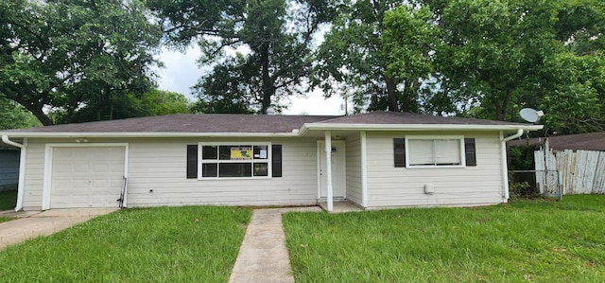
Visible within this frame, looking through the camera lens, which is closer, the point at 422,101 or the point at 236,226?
the point at 236,226

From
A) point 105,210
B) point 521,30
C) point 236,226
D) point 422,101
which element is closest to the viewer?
point 236,226

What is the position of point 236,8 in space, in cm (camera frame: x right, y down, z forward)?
(-357, -719, 1666)

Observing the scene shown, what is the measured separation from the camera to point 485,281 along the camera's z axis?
3.10 m

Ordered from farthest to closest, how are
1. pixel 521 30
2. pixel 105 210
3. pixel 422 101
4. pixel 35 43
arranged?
pixel 422 101 > pixel 35 43 > pixel 521 30 > pixel 105 210

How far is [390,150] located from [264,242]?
4.22 m

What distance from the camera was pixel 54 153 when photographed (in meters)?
7.82

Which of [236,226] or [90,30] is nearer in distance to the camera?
[236,226]

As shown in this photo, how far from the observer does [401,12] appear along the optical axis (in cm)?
1137

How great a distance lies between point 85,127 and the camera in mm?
8047

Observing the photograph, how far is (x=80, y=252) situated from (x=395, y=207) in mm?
6140

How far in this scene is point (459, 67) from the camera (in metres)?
11.0

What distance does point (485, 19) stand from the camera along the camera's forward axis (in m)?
9.78

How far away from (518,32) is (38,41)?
1789 cm

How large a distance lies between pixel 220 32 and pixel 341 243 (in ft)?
50.4

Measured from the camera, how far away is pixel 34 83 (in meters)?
11.9

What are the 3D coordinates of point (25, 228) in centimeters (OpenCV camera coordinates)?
(-508, 160, 564)

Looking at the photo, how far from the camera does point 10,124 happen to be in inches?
750

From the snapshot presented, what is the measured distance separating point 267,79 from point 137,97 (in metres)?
6.96

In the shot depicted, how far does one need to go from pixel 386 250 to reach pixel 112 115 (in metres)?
15.4

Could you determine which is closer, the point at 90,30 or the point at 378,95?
the point at 90,30

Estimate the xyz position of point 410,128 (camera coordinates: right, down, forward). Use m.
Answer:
(2.52, -0.31, 7.14)

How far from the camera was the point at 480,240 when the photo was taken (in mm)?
4266
